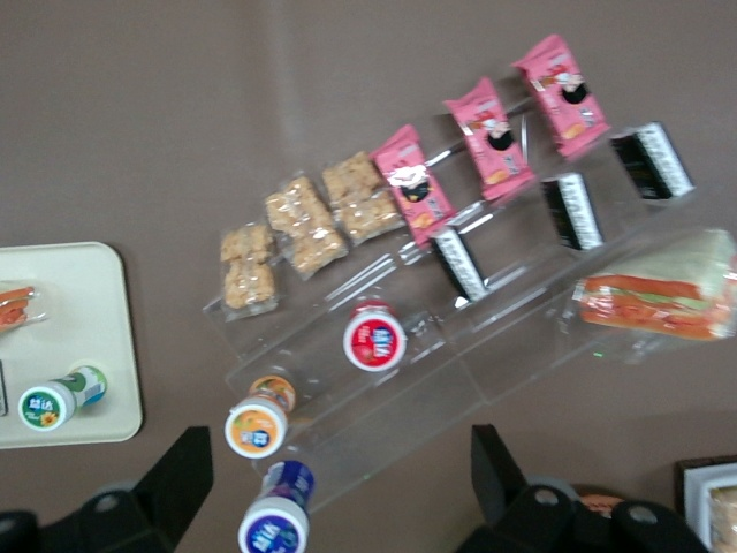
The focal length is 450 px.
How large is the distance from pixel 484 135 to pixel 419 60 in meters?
0.138

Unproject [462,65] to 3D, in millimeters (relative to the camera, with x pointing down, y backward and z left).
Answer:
(-259, -539, -108)

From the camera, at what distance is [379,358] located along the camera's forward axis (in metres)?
0.407

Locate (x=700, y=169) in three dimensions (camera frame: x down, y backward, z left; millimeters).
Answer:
(-135, -552, -411)

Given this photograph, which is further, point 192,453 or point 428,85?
point 428,85

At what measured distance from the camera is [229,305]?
520 millimetres

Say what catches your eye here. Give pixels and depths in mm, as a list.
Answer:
- green gum [52, 403]: 503 mm
- tray [69, 300]: 574 mm

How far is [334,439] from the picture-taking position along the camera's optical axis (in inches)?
23.17

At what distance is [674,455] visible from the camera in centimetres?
59.8

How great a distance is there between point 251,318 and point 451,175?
31.3 cm

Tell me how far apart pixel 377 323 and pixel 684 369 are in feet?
1.492

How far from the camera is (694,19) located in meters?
0.531

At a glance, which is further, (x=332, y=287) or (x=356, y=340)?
(x=332, y=287)

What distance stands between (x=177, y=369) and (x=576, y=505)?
0.579 metres

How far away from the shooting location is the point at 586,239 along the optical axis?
42.1cm

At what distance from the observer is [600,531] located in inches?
3.62

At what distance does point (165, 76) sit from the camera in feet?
1.783

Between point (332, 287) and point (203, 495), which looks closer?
point (203, 495)
